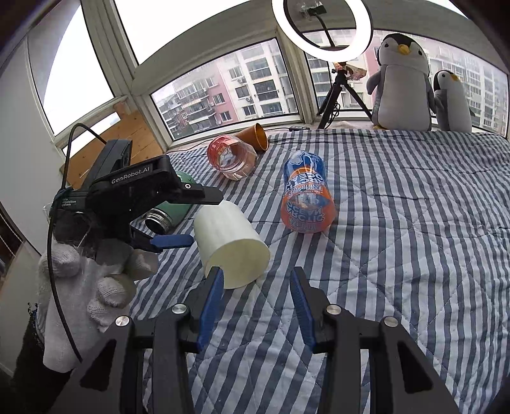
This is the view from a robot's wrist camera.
Prompt: Reading the photo as a north-up map, which of the white cup @ (x=229, y=243) or the brown paper cup @ (x=254, y=135) would you reach first when walking in from its northern edge?
Response: the brown paper cup

Prompt: Using screen coordinates where y increases downward, is the dy needed to move a cursor from the white cup @ (x=229, y=243) to the brown paper cup @ (x=254, y=135) negative or positive?
Response: negative

Prompt: If a depth map placed the brown paper cup @ (x=254, y=135) at the distance where the white cup @ (x=229, y=243) really is, would the mapped distance for the brown paper cup @ (x=254, y=135) be too low or too high?
Response: too low

Prompt: To stretch a string straight from the camera to one object, which needs the longer string, the white cup @ (x=229, y=243) or the brown paper cup @ (x=254, y=135)?
Response: the brown paper cup

